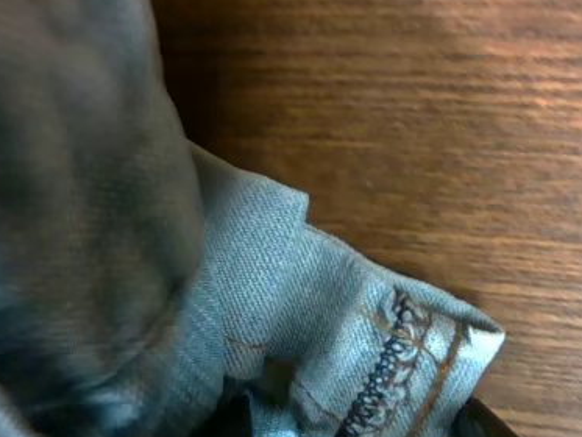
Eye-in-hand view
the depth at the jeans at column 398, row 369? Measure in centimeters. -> 8.8
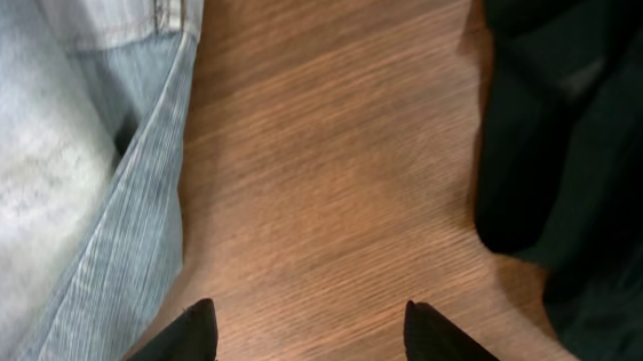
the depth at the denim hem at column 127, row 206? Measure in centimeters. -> 16.7
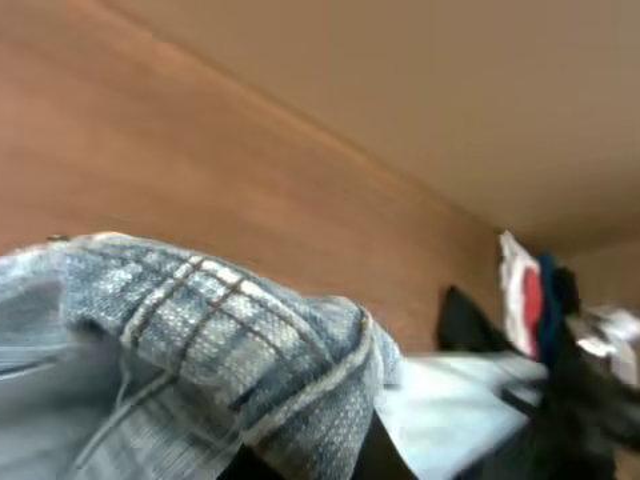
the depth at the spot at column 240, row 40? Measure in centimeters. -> 45.4
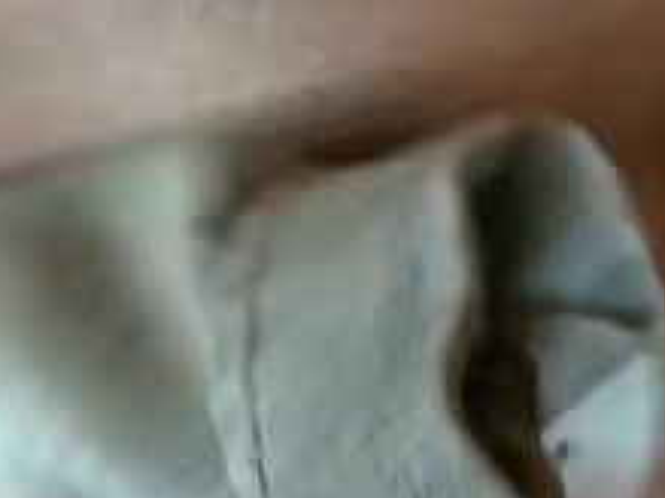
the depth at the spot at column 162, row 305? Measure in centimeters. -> 24.1
